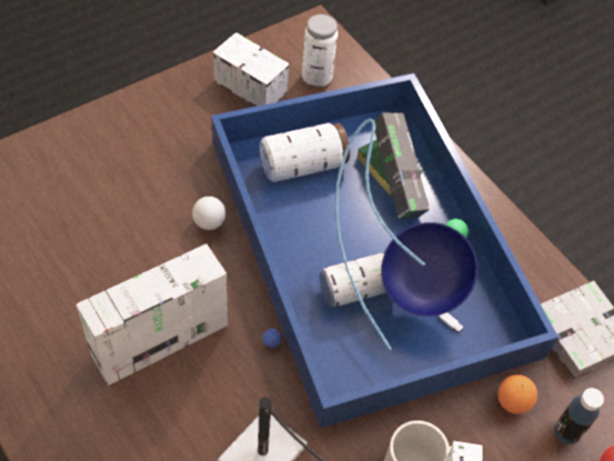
Could you estimate how far the ball at pixel <209, 213> is from the camera? [m]
1.56

What's the camera depth reading for the surface at <391, 96>? [m]
1.76

depth of the box at pixel <250, 71>
[m]
1.72

Give me the difference in range between the surface at <270, 162> and the surface at <394, 392>, the first being farther. [m]
0.23

distance from camera to the surface at <490, 237>? [m]
1.57

